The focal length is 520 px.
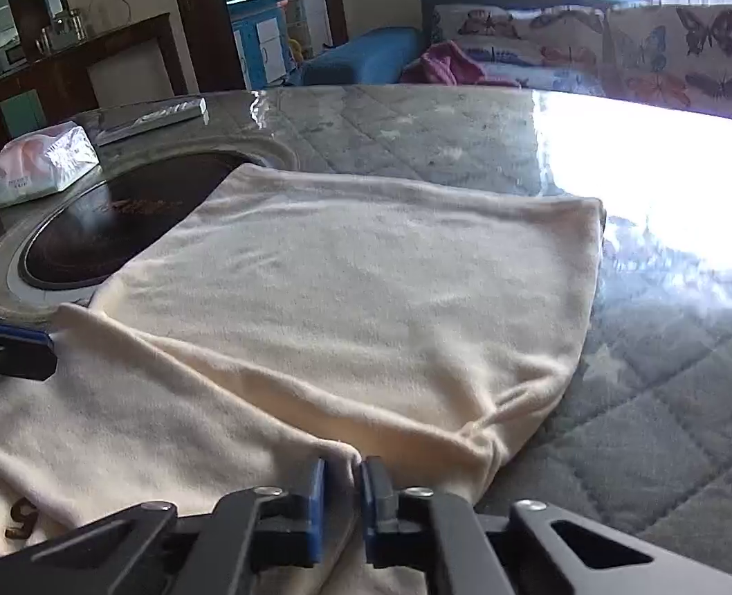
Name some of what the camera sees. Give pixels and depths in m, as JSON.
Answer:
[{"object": "remote", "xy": [154, 118], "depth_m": 0.627}]

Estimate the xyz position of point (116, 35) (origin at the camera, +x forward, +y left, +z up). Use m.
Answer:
(1.986, 1.141, 1.259)

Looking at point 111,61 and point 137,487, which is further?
point 111,61

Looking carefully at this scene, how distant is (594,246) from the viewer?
10.66 inches

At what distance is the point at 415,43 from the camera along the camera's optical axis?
1.67 meters

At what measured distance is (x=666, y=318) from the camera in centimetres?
23.4

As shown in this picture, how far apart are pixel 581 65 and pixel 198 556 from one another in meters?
1.84

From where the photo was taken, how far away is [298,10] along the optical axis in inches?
149.92

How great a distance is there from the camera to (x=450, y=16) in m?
1.65

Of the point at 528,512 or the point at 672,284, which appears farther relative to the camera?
the point at 672,284

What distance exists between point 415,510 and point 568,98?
0.56 metres

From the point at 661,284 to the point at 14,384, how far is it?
0.34m

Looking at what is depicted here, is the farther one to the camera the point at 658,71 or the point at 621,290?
the point at 658,71

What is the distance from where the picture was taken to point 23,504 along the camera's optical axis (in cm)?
14.7

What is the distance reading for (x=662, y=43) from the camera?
1372mm

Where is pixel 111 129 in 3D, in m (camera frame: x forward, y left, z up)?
(0.636, 0.353, 0.245)

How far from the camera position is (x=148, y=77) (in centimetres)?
240.5

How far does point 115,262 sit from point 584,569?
1.231 feet
